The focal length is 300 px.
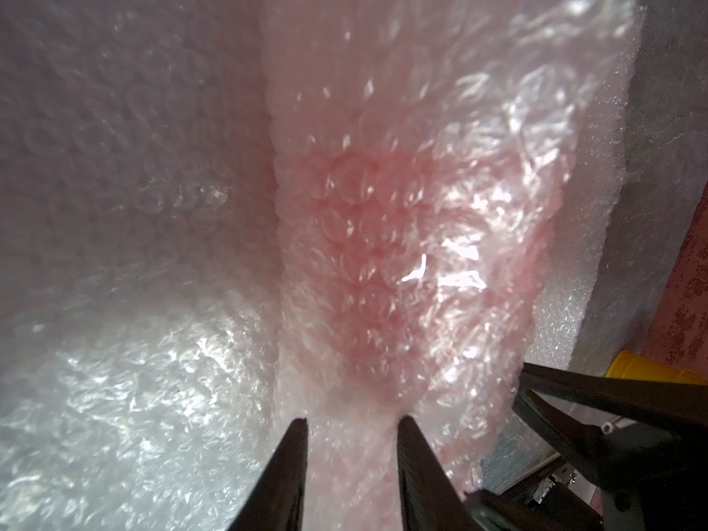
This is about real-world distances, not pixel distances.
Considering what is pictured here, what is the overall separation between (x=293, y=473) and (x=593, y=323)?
45.6cm

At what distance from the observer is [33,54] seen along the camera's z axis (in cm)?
7.6

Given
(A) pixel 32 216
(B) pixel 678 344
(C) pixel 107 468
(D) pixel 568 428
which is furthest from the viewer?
(B) pixel 678 344

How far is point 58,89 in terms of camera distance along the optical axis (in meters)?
0.080

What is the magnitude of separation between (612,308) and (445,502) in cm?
48.6

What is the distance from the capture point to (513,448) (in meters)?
0.364

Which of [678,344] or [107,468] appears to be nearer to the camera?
[107,468]

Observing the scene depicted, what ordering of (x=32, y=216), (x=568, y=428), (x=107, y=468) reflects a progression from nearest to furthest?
(x=32, y=216), (x=107, y=468), (x=568, y=428)

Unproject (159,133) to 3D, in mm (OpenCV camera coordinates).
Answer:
(-63, -40, 95)

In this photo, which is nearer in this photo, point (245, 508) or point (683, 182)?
point (245, 508)

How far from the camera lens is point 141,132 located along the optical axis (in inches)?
3.63

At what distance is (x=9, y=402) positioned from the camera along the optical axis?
0.092 metres

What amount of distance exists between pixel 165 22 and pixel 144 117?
0.027 metres

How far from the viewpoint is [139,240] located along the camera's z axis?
0.101m

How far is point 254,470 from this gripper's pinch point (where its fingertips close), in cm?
8.8

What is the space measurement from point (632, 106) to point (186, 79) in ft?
1.285

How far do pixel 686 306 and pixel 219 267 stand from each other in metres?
0.763

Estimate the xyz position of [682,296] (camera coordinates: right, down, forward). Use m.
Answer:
(0.584, 0.052, 0.533)

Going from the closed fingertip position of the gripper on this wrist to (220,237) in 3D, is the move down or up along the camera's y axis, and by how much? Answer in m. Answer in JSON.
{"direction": "up", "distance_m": 0.060}

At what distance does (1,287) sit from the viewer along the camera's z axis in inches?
3.36

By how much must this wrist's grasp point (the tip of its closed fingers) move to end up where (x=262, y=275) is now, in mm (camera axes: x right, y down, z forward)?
(-39, -46, 33)

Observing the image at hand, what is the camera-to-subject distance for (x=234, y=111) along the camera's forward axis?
105mm

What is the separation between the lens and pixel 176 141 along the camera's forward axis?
98mm

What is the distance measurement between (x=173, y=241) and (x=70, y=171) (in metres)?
0.033

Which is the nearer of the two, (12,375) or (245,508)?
(245,508)

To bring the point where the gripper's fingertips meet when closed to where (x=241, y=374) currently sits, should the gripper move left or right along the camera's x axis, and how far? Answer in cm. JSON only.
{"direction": "left", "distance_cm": 5.0}

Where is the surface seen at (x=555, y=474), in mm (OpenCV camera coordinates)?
(290, 283, 434)
